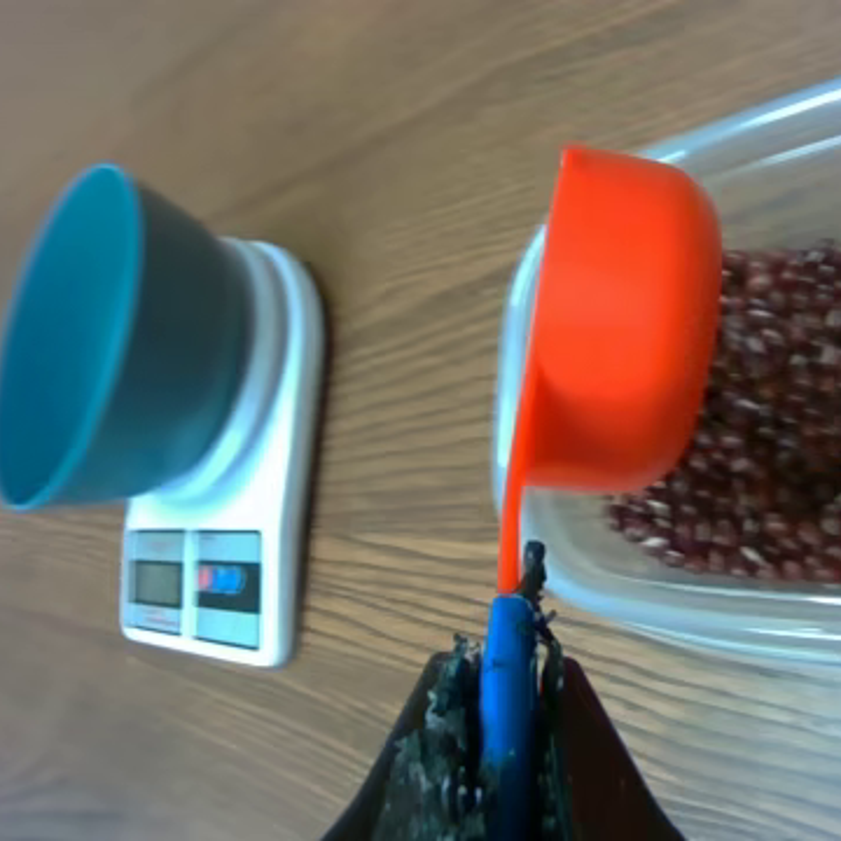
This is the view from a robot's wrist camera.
Where would you grab the white scale at (x=216, y=529), its right or left side, to pull it out toward the nearest side edge of the image? Answer in JSON.

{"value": "left"}

The white scale at (x=216, y=529) never gets reached by a sideways scan starting at the image centre if the scan goes which way, left or right? Answer in JSON.

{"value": "right"}

